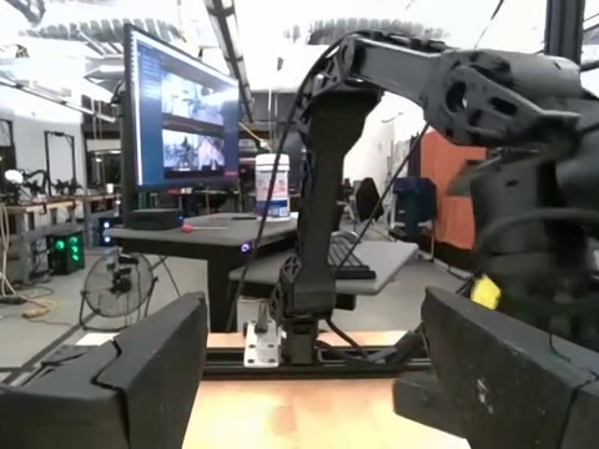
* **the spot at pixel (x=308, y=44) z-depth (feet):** 14.7
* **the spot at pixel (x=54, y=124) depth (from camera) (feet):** 17.2
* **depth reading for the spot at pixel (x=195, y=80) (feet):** 4.3
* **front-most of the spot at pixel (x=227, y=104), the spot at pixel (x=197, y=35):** spot at pixel (x=227, y=104)
